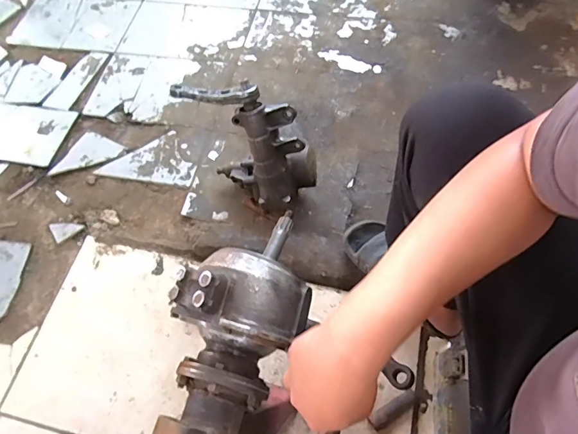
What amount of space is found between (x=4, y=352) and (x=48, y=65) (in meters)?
0.808

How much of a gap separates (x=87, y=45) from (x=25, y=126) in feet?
1.054

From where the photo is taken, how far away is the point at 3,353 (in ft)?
2.840

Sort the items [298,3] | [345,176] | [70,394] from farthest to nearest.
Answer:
[298,3]
[345,176]
[70,394]

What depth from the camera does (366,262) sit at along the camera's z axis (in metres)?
0.857

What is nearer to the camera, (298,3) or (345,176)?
(345,176)

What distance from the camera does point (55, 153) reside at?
42.65 inches

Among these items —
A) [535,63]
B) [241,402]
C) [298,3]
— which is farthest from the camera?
[298,3]

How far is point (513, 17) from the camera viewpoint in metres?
1.231

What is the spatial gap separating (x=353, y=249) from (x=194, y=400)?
1.559ft

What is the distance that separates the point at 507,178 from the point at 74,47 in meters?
1.306

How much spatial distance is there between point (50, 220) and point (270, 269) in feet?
2.341

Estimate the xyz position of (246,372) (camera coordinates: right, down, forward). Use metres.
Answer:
(-0.055, 0.202, 0.541)

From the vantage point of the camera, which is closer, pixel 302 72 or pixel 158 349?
pixel 158 349

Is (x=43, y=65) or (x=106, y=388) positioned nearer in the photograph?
(x=106, y=388)

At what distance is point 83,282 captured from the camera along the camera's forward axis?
931 mm

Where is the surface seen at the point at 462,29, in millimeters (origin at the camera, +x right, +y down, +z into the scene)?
(514, -554, 1229)

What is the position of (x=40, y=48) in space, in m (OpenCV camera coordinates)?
(-0.745, -0.506, 1.247)

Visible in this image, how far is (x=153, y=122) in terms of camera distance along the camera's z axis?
1.131 meters

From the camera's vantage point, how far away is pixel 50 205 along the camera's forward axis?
3.340ft

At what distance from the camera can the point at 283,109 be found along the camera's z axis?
83.0cm

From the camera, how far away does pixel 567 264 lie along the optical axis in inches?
16.05

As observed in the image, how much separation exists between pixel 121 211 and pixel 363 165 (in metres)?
0.609
